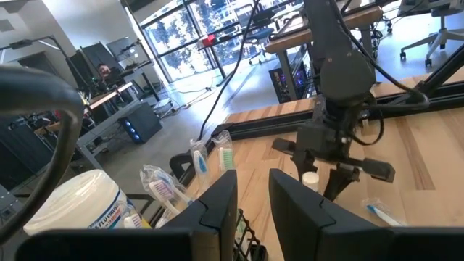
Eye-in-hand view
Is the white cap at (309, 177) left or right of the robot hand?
Right for the white cap at (309, 177).
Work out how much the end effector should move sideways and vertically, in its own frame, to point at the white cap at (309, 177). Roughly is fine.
Move 4 inches right and 5 inches down.
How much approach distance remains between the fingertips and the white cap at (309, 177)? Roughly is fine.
Looks like 9 inches.
